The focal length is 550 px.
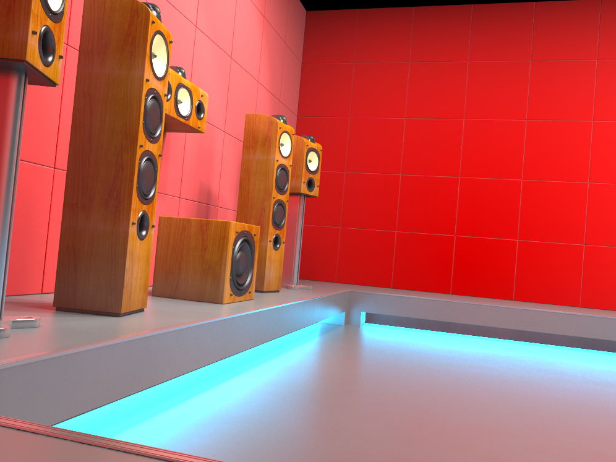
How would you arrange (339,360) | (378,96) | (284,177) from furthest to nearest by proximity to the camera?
1. (378,96)
2. (284,177)
3. (339,360)

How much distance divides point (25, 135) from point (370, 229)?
10.7 ft

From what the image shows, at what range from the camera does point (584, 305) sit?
4343 mm

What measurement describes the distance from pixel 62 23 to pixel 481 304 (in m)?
3.17

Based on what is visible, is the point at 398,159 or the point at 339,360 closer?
the point at 339,360

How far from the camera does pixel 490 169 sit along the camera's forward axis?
15.1 feet

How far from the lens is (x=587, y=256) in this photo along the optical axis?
436 centimetres

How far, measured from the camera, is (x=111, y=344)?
4.33 ft

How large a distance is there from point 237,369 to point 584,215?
132 inches

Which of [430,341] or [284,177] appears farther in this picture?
[430,341]

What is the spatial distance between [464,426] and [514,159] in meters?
3.31

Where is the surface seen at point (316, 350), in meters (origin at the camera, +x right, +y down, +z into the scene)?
(0.04, 0.62, 2.85)

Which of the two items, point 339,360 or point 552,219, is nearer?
point 339,360

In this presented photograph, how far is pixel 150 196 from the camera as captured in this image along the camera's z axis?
1.87m

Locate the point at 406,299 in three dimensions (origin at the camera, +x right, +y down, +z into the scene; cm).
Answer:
(71, 49, 394)

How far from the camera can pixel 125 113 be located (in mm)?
1756

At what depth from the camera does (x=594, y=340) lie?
148 inches

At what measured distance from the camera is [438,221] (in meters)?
4.69

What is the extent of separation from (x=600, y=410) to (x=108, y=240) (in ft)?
6.22

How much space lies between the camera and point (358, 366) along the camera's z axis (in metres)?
2.52

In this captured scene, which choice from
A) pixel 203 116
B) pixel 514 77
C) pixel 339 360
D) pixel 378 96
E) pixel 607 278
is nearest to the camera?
pixel 339 360

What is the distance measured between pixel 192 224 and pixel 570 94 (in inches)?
139

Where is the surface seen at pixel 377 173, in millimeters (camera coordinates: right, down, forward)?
(617, -510, 4865)
